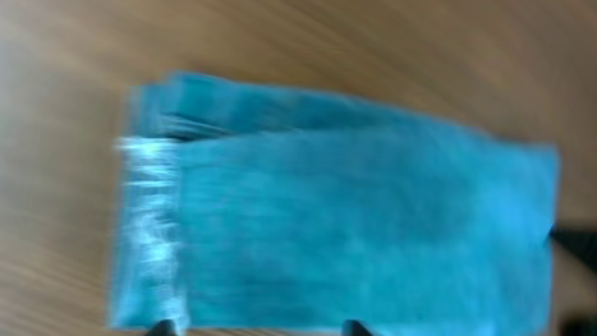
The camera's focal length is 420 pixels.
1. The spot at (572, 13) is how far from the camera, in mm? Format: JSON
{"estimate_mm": 550}
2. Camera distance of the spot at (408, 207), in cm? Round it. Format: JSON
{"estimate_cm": 42}
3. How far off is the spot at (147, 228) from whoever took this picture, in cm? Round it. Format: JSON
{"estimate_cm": 30}
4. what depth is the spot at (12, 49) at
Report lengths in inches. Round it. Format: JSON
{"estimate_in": 10}
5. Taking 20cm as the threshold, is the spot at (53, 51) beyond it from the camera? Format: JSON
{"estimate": true}
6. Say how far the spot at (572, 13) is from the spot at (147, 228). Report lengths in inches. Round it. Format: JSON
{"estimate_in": 22}
